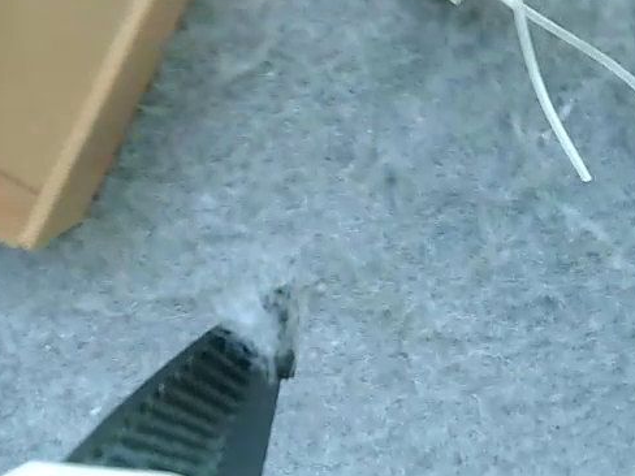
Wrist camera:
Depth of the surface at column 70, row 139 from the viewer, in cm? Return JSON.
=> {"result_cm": 19.1}
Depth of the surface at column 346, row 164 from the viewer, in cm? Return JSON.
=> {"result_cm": 22.6}
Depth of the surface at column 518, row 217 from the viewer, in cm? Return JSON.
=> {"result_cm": 22.5}
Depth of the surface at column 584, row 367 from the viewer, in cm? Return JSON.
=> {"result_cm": 23.8}
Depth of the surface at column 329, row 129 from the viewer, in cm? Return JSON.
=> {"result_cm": 22.4}
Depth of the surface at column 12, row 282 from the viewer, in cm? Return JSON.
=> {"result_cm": 25.3}
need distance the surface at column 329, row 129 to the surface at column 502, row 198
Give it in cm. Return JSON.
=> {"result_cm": 7.1}
